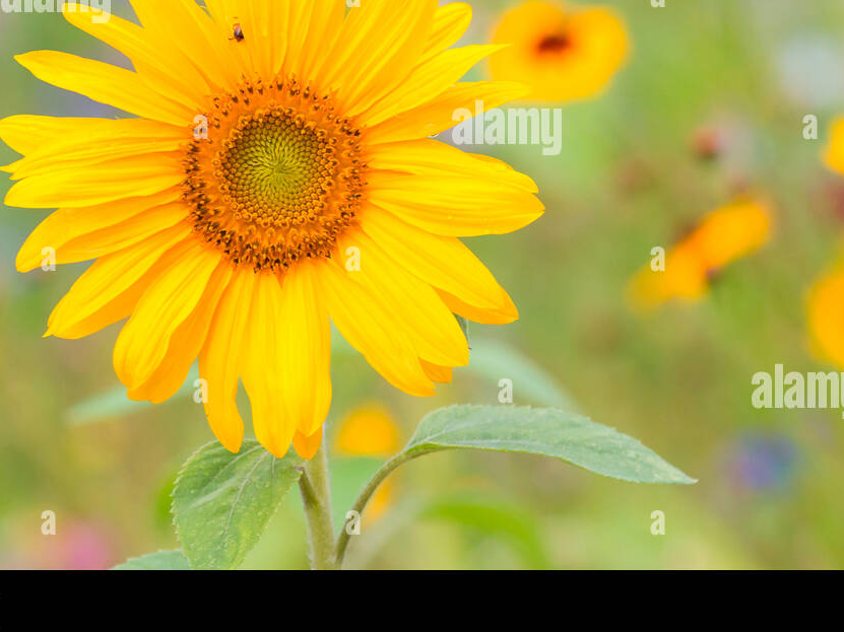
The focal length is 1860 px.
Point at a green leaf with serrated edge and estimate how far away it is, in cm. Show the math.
Position in the image: (542, 439)
Edge pixels: (424, 420), (691, 479)
Apparent size = √((691 - 424)² + (479 - 420)²) = 273 px
Actual size ≈ 5.4 cm
Depth = focal length × actual size / apparent size = 1860 × 5.4 / 273 = 36.8 cm
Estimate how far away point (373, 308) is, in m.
0.383
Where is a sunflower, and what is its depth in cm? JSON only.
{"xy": [270, 178], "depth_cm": 40.2}
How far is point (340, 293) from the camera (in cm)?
38.9
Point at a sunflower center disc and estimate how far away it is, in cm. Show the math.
Position in the image: (274, 176)
Edge pixels: (255, 269), (294, 79)
Apparent size = √((294 - 255)² + (269 - 79)²) = 194 px
Actual size ≈ 4.2 cm
Depth = focal length × actual size / apparent size = 1860 × 4.2 / 194 = 40.3 cm
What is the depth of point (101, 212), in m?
0.383
